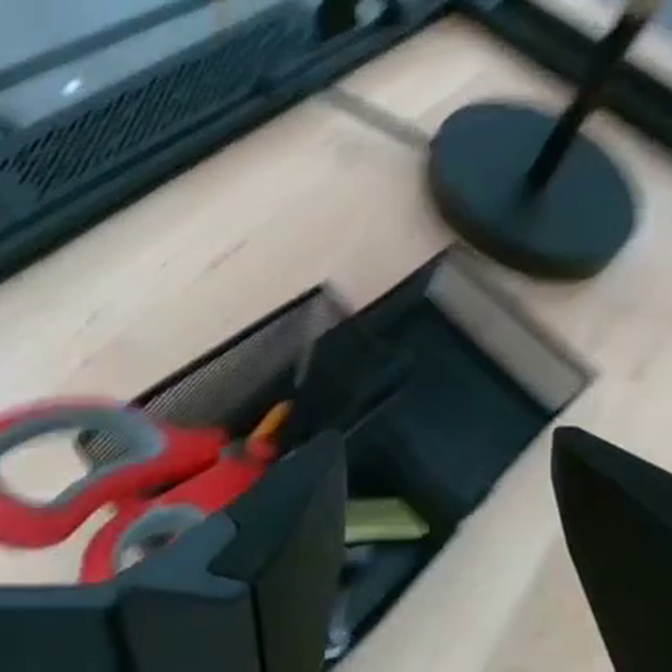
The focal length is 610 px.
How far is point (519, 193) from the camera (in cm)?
40.1
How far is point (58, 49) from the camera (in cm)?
169.0
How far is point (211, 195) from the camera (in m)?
0.372
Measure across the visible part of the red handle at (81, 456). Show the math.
Actual span ~ 3.3 cm
Opposite edges: (55, 402), (105, 504)
Apparent span = sqrt((105 - 55)**2 + (504 - 402)**2) = 114 px
